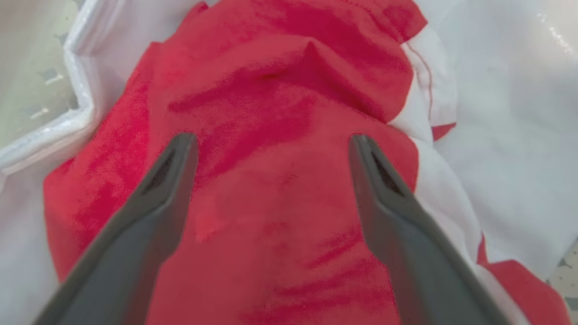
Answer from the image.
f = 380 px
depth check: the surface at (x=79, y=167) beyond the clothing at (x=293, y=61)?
no
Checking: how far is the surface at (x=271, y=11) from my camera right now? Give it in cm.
14.1 centimetres, roughly.
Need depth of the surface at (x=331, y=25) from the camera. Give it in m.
It's about 0.141 metres away.
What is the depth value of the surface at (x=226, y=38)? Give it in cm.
13.8 centimetres.
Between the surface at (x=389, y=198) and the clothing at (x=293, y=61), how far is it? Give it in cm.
My estimate is 7.4 centimetres.
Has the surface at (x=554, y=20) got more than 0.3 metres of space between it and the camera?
no
